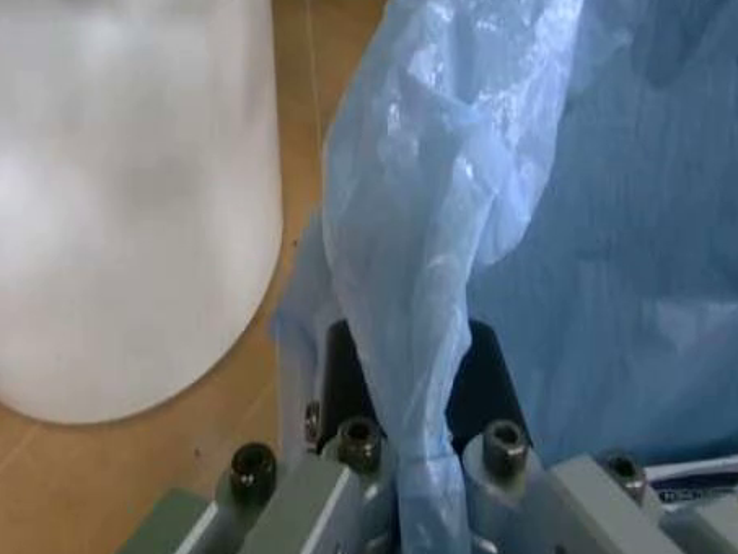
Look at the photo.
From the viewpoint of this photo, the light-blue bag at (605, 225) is 21.0 cm away.
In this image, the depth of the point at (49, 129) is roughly 26.5 cm.
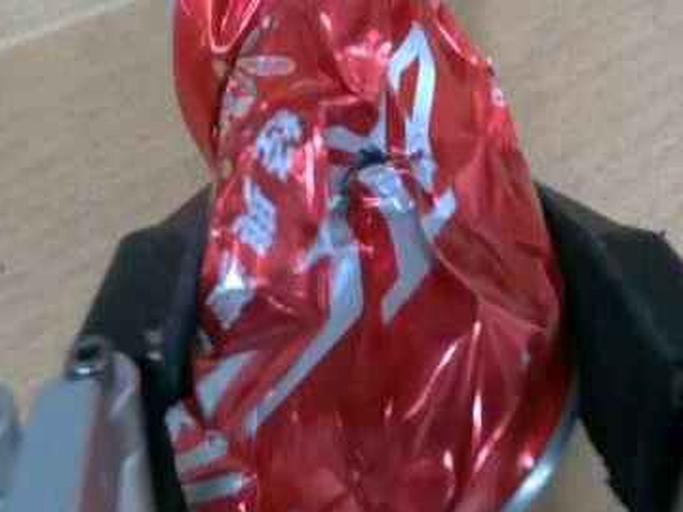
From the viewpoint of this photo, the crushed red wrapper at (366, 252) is 9.5 cm away.
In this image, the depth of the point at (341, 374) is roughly 9.3 cm.
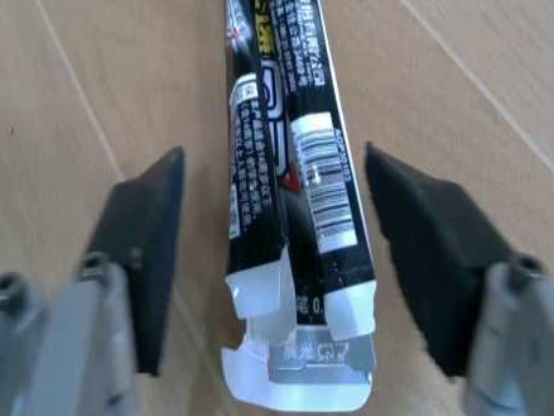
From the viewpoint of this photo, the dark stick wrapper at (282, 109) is 14.9 cm away.
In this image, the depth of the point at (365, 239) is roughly 13.8 cm.
